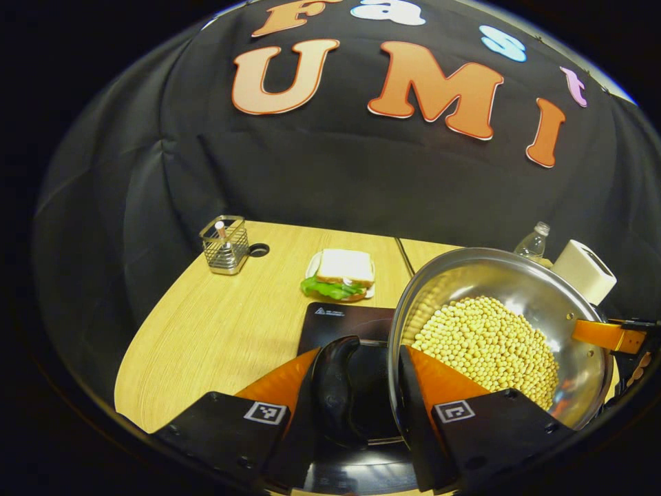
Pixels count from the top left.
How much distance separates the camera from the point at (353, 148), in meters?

About 0.522 meters.

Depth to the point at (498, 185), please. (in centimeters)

That's 47.4 centimeters.

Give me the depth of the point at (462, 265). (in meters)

It's roughly 0.205 meters from the lens.

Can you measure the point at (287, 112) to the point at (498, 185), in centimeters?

roughly 63.5 centimeters

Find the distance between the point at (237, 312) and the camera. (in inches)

Close to 13.4 inches.

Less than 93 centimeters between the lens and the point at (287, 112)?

Yes.

